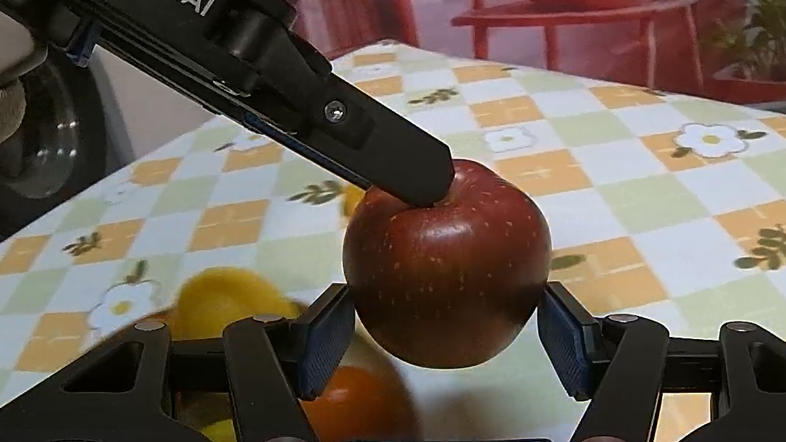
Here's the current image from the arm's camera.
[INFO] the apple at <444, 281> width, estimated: 5 centimeters
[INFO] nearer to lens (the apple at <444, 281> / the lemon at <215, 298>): the apple
